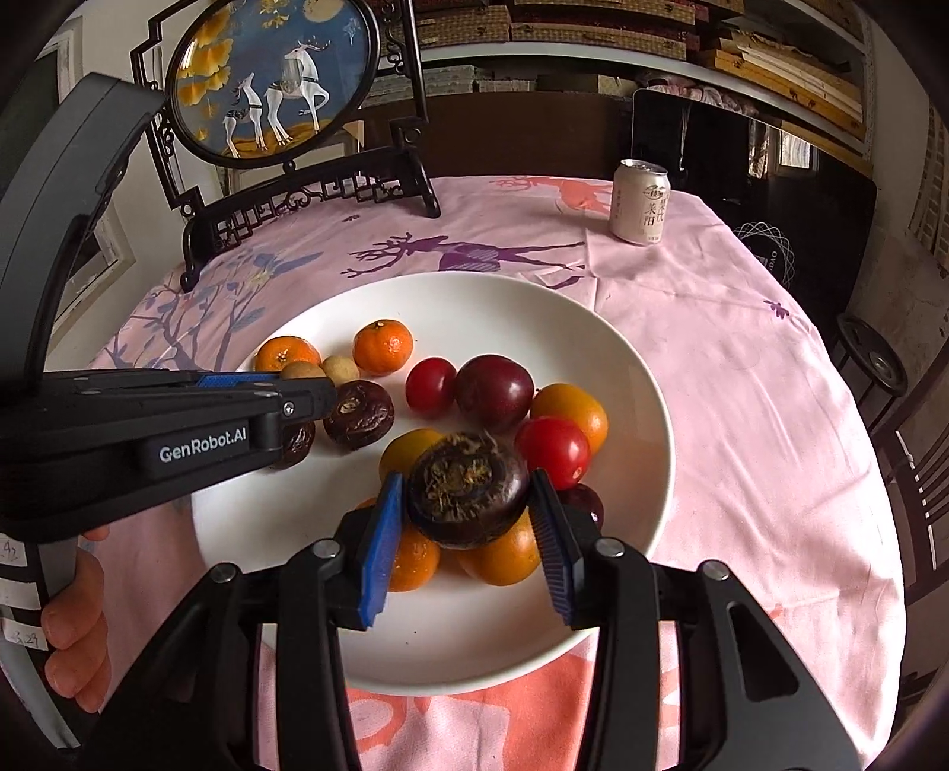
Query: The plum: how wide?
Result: 4.0 cm.
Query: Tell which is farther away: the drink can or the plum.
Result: The drink can.
